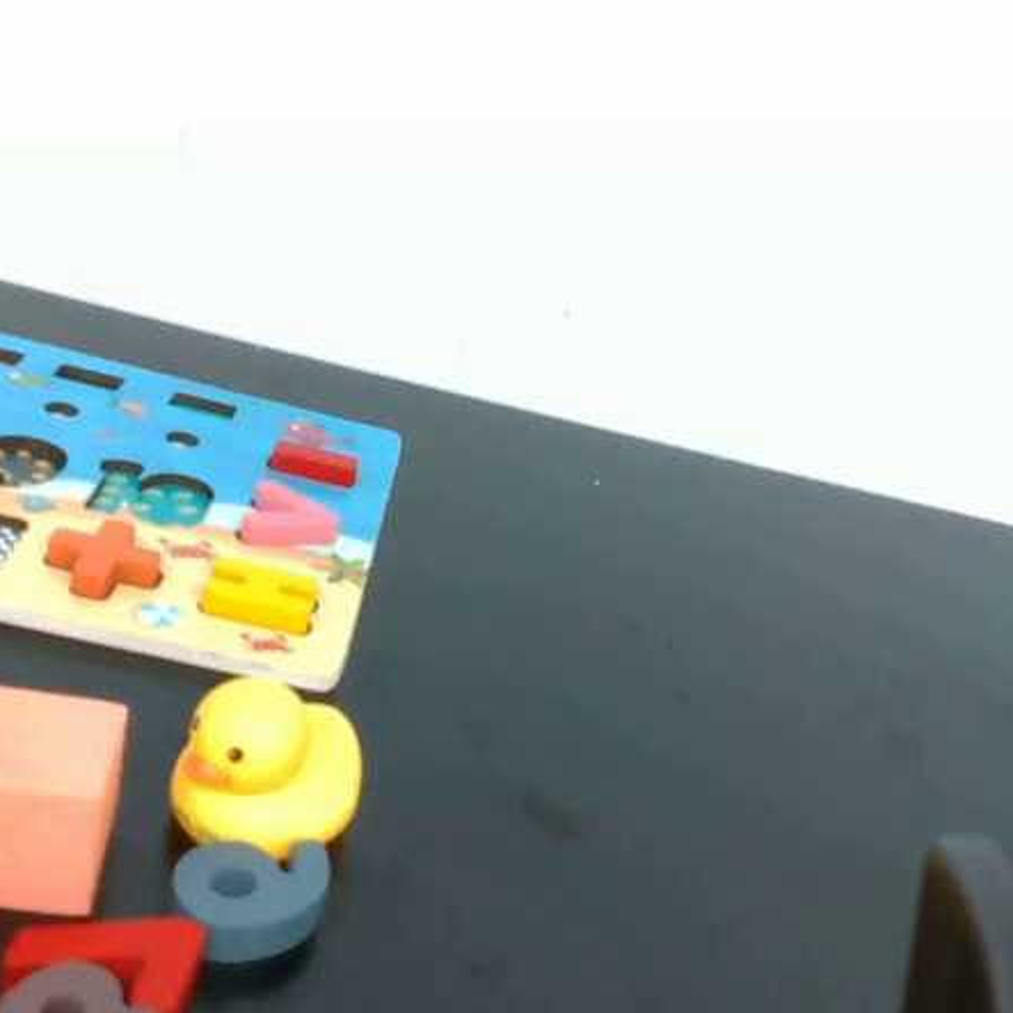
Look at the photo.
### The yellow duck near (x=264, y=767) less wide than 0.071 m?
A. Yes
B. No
A

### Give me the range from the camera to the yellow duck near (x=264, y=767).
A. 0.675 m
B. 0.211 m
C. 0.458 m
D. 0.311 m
D

